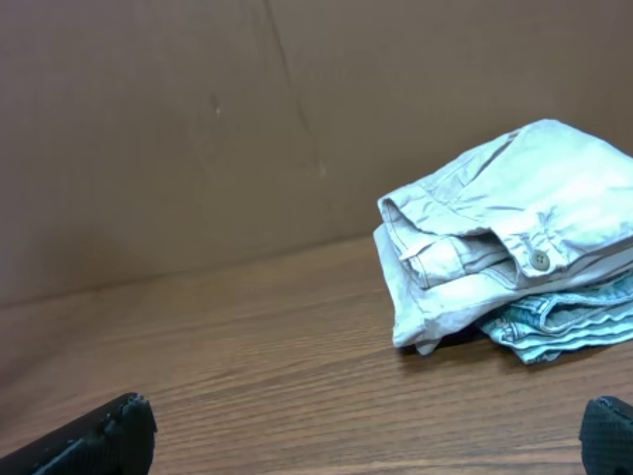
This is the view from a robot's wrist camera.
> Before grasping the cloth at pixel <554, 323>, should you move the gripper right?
yes
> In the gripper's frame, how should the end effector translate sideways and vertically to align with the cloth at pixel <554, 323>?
right: 13.7 cm, down: 11.7 cm
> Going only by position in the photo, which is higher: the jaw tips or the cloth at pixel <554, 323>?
the cloth at pixel <554, 323>
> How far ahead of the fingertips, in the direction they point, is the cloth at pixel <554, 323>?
~21.3 cm
